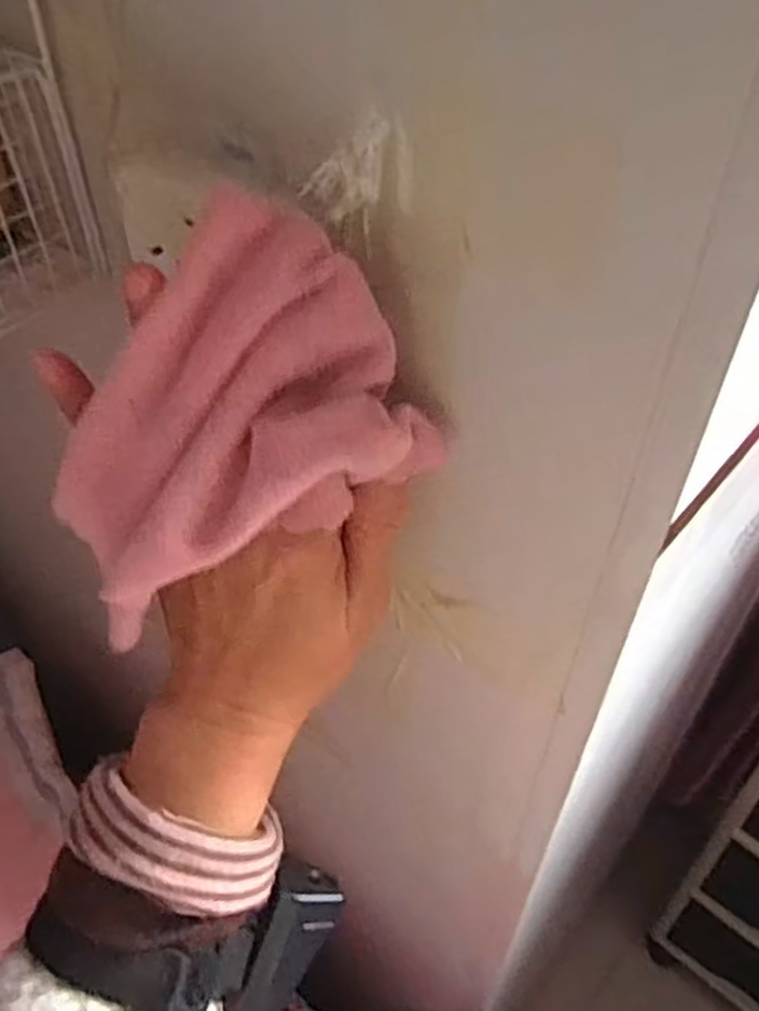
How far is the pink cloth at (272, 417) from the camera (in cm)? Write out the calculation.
Endpoints: (55, 512), (384, 317)
Physical size ≈ 11.3 cm
Apparent size = √((384 - 55)² + (512 - 317)²) = 382 px
Focal length ≈ 830 px
Distance from the camera = focal length × physical size / apparent size = 830 × 11.3 / 382 = 24.6 cm
